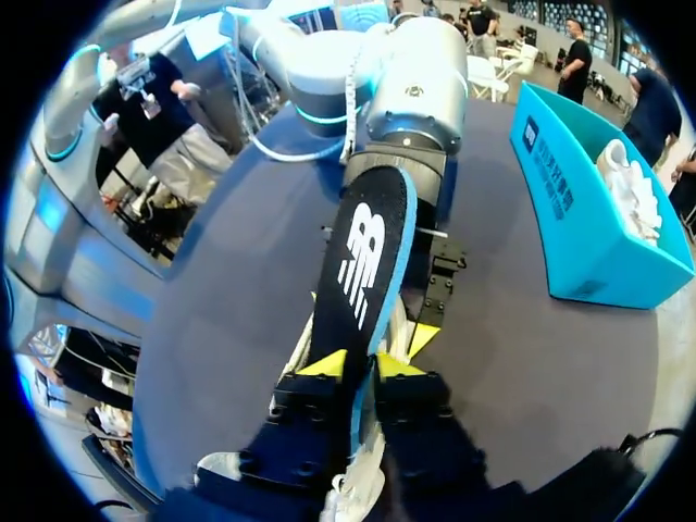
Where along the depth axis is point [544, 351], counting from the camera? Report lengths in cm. 18.5 cm
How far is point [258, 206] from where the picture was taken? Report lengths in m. 0.362 m
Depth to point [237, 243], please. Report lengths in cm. 33.0 cm
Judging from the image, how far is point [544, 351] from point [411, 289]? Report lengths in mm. 179 mm
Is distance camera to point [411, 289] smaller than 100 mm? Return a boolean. false
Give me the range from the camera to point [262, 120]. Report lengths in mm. 1931 mm
